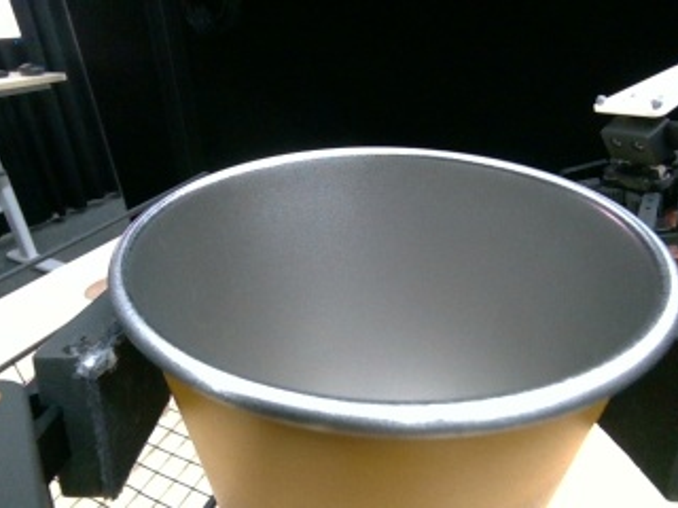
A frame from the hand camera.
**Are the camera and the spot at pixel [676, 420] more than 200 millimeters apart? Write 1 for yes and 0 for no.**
0

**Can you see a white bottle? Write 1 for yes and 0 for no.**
0

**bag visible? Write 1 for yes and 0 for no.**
0

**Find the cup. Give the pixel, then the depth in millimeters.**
[397, 307], 115 millimeters

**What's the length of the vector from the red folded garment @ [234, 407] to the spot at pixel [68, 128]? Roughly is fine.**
I can't tell, because I don't see any red folded garment.

